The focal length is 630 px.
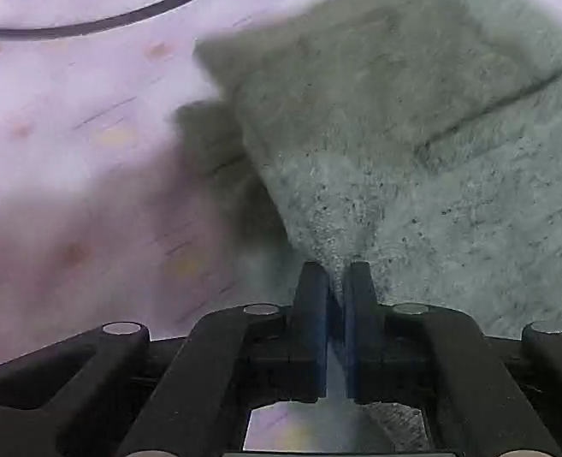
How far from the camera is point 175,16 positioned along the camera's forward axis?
12.38 inches

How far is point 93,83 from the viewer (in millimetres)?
299

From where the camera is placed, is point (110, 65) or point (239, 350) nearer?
point (239, 350)

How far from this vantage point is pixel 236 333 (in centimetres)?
9.7

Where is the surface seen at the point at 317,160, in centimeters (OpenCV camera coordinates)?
(1.3, -2.5, 24.3)

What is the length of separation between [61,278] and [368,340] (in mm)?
177

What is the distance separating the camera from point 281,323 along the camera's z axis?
0.11 m

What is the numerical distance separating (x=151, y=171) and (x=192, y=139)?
2.2cm

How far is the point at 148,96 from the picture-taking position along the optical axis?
29.1cm

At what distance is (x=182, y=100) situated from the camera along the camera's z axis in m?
0.29

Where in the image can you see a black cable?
(68, 32)

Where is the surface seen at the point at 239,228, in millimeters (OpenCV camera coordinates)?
(-16, 0, 250)

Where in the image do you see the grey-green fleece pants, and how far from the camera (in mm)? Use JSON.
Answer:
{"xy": [557, 179], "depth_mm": 235}

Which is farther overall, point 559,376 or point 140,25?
point 140,25

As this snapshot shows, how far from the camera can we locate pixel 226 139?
267 millimetres

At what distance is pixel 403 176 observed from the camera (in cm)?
24.0

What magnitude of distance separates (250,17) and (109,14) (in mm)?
77

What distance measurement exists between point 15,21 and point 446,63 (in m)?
0.23

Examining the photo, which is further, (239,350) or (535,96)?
(535,96)
